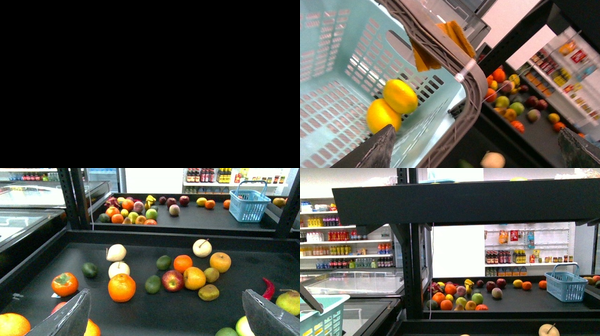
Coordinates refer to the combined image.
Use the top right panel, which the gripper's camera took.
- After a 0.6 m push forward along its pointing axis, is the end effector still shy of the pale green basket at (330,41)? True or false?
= False
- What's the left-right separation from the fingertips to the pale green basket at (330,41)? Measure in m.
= left: 0.244
